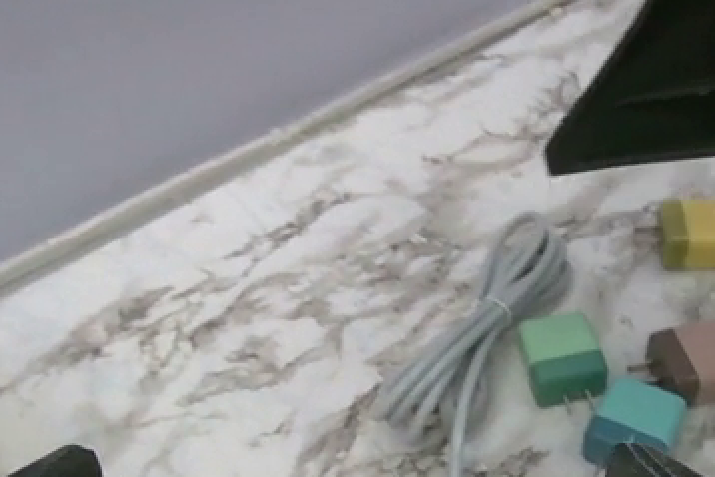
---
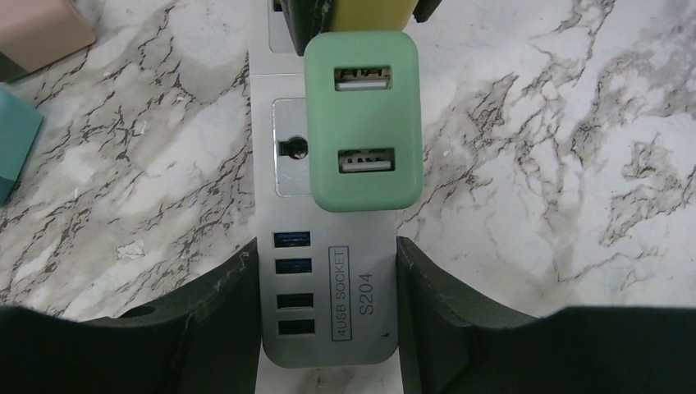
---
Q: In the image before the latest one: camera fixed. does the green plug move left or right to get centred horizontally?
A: left
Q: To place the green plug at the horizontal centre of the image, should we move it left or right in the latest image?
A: right
